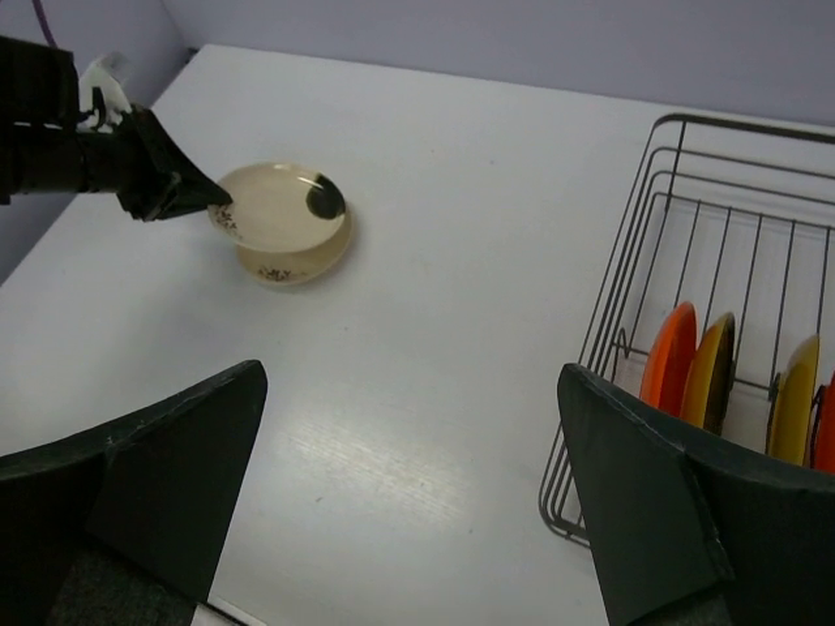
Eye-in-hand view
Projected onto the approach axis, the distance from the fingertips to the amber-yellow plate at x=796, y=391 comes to 9.6 centimetres.
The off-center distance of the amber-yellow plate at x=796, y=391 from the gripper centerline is 25.1 centimetres to the right.
